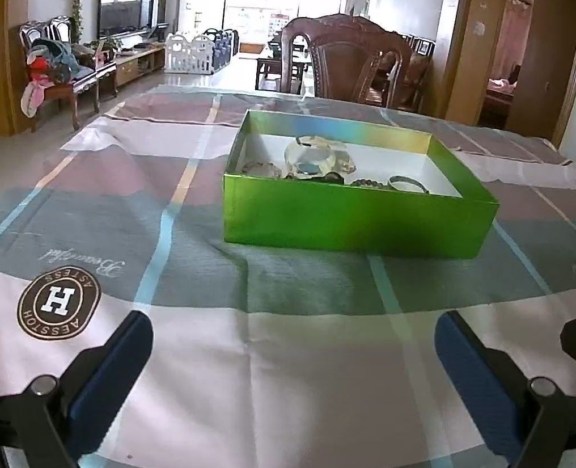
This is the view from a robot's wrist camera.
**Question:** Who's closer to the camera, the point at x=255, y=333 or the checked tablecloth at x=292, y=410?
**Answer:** The checked tablecloth at x=292, y=410.

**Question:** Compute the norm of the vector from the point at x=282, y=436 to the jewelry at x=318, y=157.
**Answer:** 323 millimetres.

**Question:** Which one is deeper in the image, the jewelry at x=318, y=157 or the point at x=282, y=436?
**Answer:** The jewelry at x=318, y=157.

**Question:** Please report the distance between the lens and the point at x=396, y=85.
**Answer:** 1076 millimetres.

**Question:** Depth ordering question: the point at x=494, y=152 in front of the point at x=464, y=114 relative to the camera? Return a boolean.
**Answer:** True

